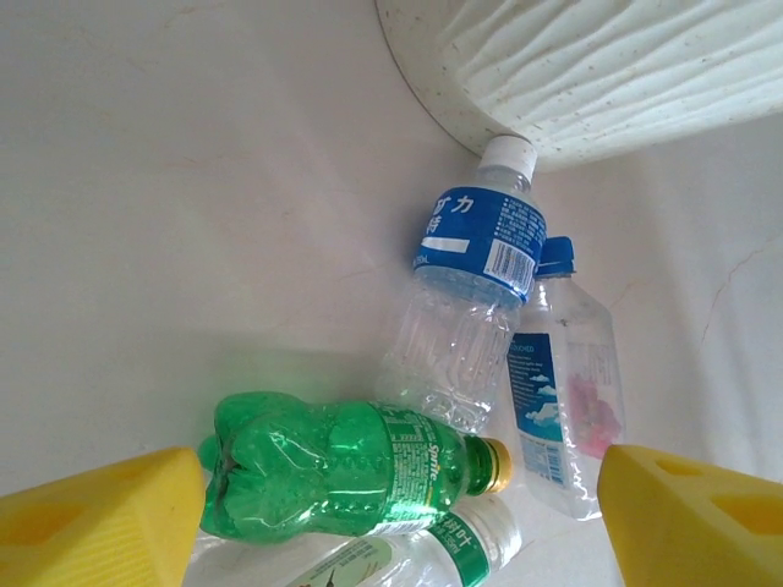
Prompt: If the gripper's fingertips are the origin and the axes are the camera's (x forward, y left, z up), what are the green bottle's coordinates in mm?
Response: 101, 21, -36

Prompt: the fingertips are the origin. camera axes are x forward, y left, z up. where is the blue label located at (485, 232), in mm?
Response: 142, -44, 64

